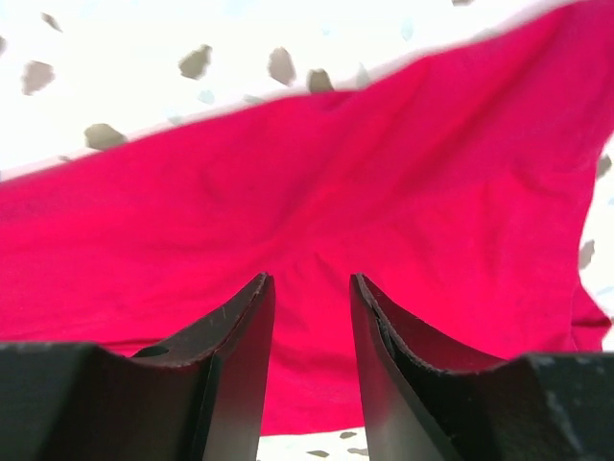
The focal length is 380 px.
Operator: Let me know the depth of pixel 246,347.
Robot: 0.090 metres
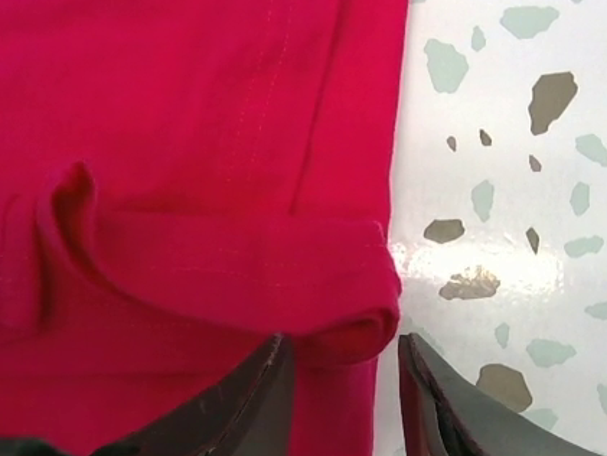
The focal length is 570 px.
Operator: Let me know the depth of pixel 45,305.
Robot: 0.162 metres
